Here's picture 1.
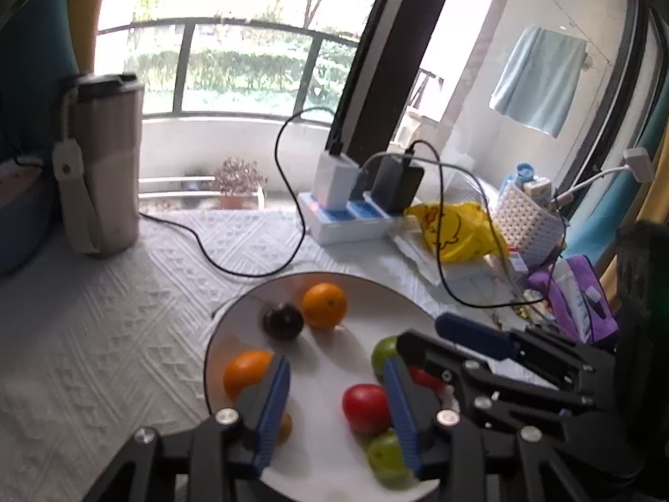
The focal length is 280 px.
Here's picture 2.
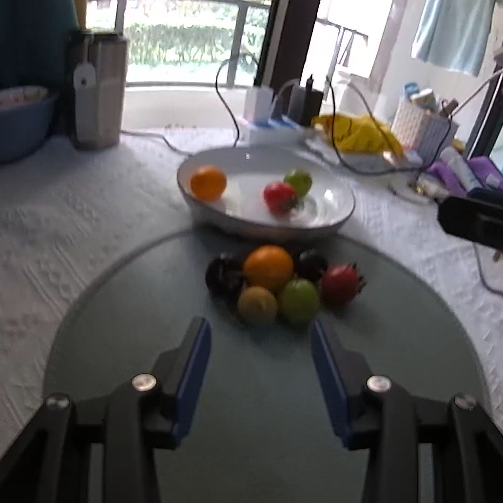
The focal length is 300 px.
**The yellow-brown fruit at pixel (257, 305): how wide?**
2.6 cm

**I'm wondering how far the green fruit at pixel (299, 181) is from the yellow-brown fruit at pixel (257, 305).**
16.4 cm

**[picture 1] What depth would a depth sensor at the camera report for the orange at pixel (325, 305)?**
19.6 cm

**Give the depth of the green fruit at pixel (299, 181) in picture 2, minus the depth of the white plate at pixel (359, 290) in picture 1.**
6.7 cm

